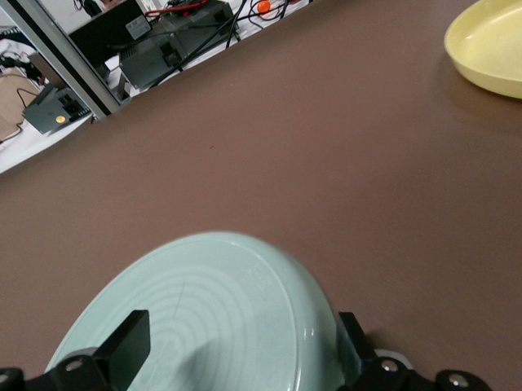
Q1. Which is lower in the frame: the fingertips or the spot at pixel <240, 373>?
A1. the spot at pixel <240, 373>

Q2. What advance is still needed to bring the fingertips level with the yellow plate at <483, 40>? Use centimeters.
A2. 11.2

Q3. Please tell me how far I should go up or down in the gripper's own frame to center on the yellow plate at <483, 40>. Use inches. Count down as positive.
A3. -7.3

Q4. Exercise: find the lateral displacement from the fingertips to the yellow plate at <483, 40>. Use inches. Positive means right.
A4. 7.6

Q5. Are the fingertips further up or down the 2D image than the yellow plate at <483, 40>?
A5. down

